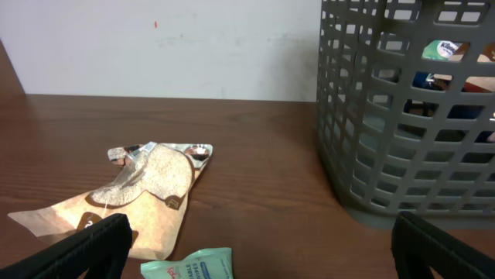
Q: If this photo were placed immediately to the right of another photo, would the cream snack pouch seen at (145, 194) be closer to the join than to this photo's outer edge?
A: yes
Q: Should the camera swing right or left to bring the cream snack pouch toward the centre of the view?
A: left
